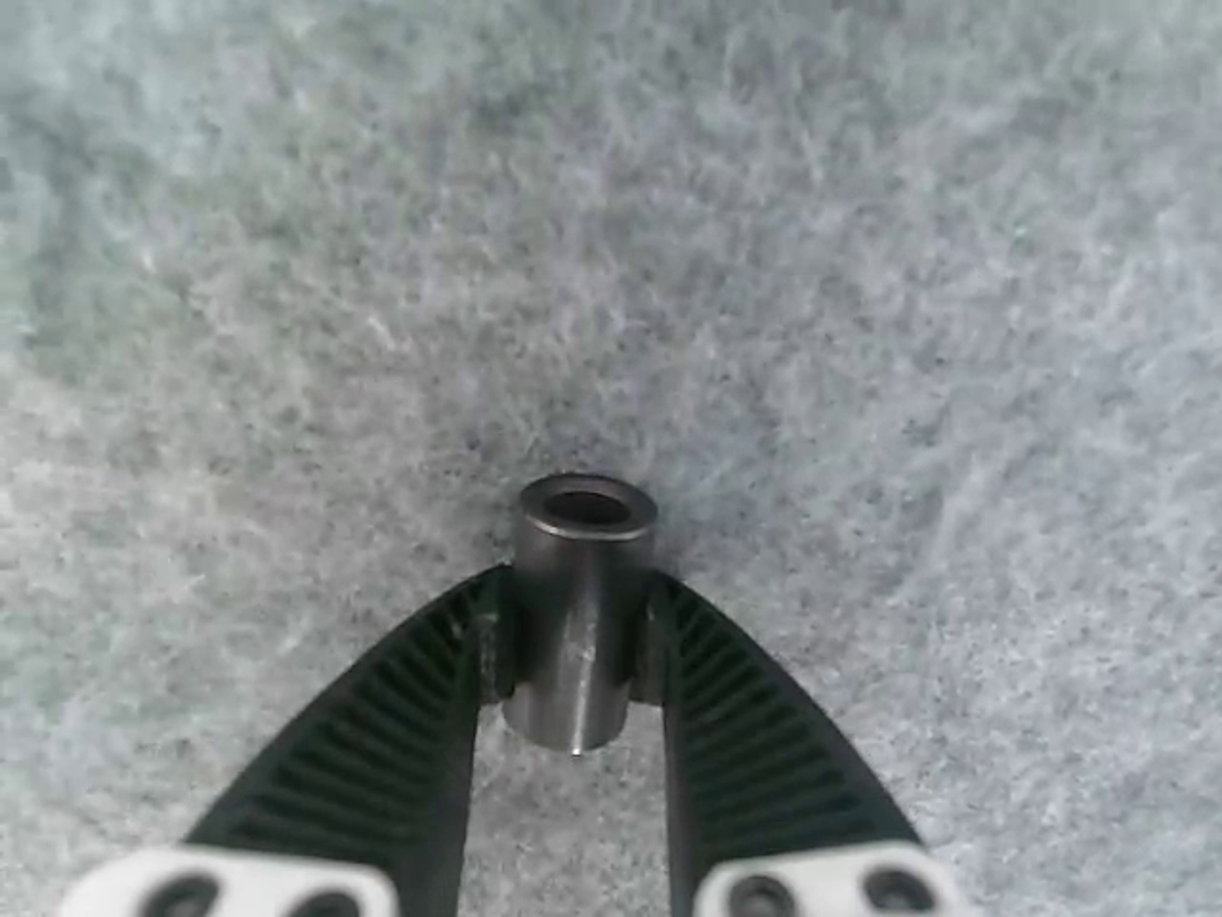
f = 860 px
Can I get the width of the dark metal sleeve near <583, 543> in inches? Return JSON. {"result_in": 0.7}
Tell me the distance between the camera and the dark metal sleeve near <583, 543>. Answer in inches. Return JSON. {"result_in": 4.3}
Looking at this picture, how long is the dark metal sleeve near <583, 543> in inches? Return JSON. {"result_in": 1.5}
